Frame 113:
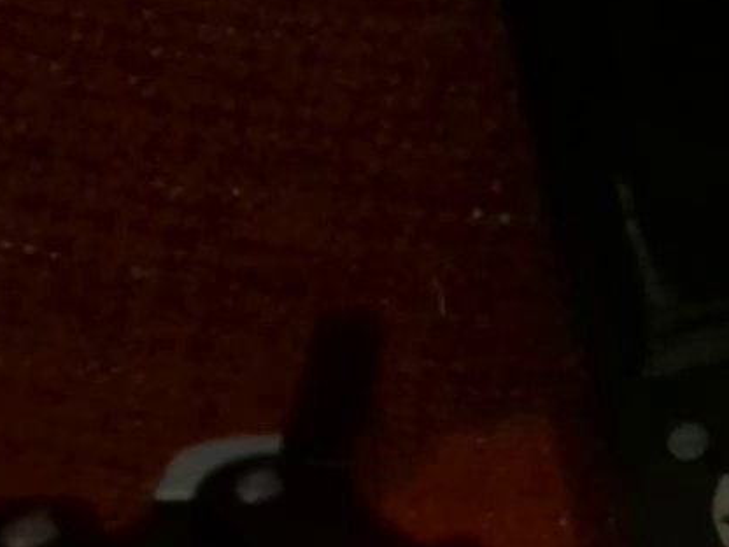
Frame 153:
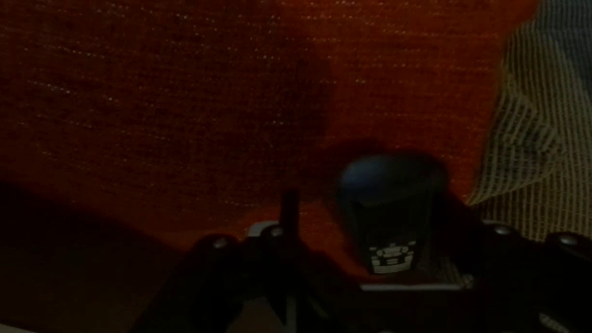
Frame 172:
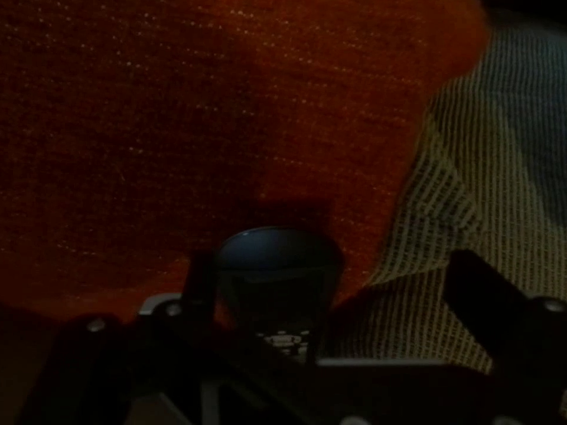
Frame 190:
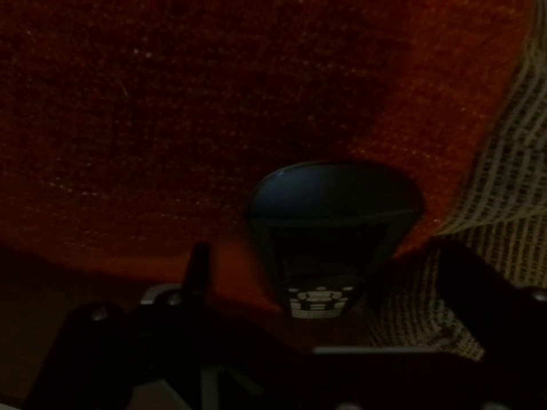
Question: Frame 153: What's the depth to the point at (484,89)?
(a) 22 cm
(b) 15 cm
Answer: (a) 22 cm

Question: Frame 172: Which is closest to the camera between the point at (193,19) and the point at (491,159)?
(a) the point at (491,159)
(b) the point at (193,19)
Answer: (b) the point at (193,19)

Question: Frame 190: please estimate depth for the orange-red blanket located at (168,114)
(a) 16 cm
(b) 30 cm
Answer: (a) 16 cm

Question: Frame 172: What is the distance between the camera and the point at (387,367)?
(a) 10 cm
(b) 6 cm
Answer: (a) 10 cm

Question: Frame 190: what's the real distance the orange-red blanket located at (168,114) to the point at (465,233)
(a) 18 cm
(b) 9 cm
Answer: (a) 18 cm

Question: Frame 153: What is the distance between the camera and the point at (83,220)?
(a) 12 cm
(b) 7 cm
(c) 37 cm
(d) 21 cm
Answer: (c) 37 cm

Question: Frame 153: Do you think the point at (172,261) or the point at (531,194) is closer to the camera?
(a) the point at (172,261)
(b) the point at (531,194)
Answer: (b) the point at (531,194)

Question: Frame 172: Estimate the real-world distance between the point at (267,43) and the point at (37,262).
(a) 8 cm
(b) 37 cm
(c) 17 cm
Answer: (c) 17 cm

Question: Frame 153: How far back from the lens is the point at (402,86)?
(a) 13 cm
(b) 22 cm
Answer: (b) 22 cm

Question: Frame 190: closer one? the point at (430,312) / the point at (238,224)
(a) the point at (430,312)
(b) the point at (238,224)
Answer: (b) the point at (238,224)

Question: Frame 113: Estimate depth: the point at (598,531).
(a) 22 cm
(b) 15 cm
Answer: (a) 22 cm

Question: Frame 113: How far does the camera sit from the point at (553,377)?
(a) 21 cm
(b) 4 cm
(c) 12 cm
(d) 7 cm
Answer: (a) 21 cm

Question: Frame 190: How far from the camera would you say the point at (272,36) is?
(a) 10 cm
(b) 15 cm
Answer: (b) 15 cm

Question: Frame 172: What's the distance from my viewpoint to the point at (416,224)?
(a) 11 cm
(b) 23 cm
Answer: (b) 23 cm

